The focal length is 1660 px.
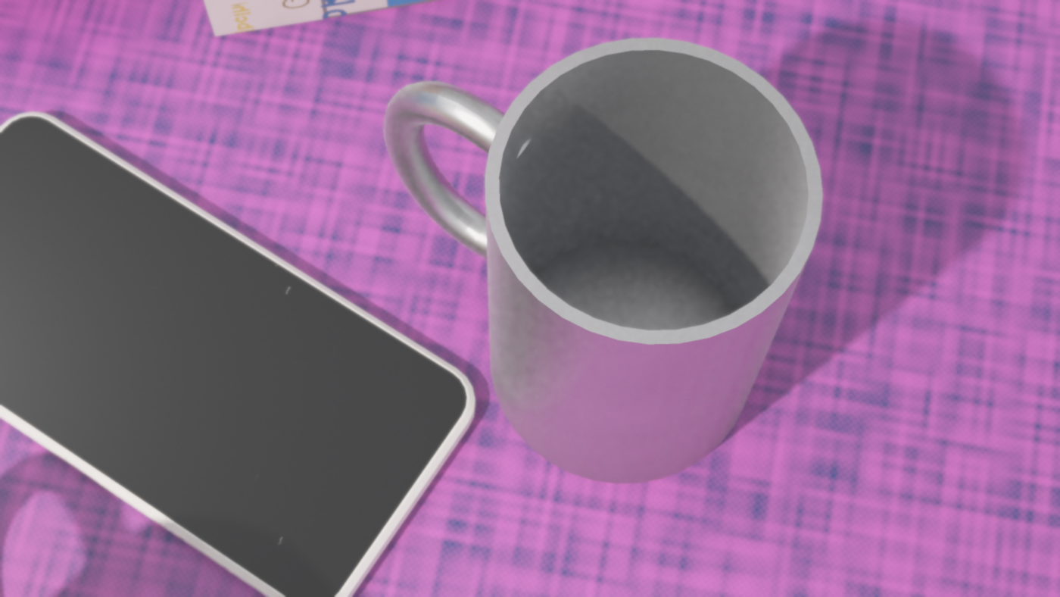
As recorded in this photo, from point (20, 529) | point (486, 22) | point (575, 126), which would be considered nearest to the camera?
point (575, 126)

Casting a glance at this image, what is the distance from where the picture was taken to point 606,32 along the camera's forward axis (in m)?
0.487

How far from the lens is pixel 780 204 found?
1.240 feet

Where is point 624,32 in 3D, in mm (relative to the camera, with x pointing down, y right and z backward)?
(-78, 28, -487)

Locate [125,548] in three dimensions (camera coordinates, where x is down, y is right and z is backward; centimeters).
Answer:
(6.5, -10.4, -42.9)

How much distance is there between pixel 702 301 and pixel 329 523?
0.116 metres

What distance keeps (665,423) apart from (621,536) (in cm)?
5.4

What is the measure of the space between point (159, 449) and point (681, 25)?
19.3 cm

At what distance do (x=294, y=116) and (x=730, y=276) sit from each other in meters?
0.134

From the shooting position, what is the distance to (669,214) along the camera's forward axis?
17.18 inches

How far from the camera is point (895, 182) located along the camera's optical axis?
0.470 m

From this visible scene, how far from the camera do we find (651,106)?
0.385 meters

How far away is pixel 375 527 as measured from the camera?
0.423 metres

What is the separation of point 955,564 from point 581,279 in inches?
4.87

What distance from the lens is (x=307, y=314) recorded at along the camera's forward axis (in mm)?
444

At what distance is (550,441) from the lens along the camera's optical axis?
42.1cm

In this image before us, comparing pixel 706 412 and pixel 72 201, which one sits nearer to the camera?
pixel 706 412

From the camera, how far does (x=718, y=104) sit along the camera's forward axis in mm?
375

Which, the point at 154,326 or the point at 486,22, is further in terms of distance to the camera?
the point at 486,22

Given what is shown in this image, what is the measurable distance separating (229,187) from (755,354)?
0.170m

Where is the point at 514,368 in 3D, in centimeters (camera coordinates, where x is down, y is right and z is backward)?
(1.7, -0.4, -39.6)

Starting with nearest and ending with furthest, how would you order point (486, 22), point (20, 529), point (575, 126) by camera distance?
1. point (575, 126)
2. point (20, 529)
3. point (486, 22)

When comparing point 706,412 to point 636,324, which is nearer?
point 706,412
